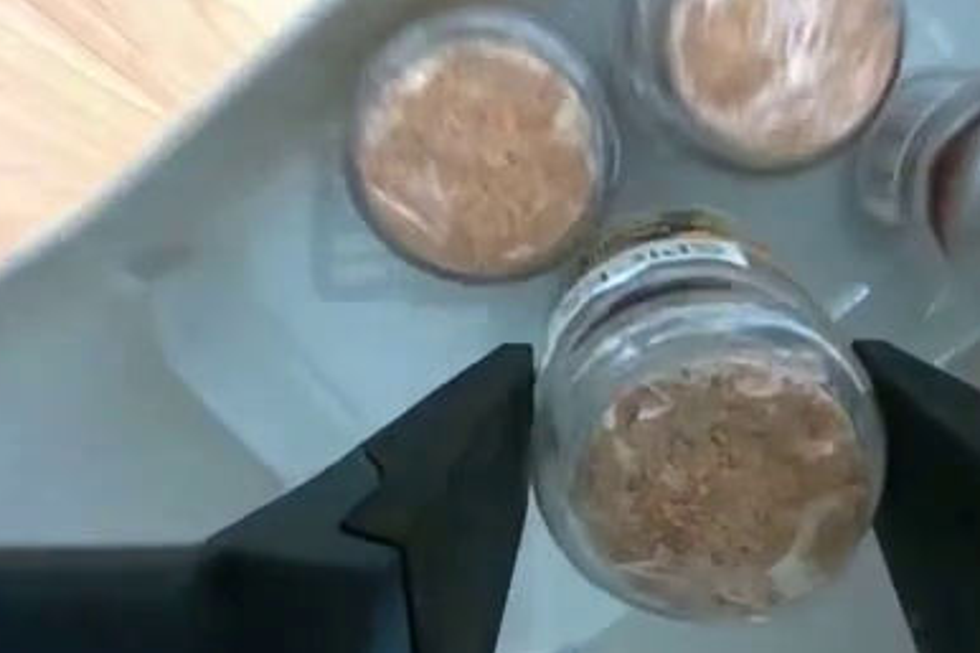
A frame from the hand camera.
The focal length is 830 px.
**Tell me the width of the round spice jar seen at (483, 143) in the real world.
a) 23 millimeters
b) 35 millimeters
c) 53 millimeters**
b

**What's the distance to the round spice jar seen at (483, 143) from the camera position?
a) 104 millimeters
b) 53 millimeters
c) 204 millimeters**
a

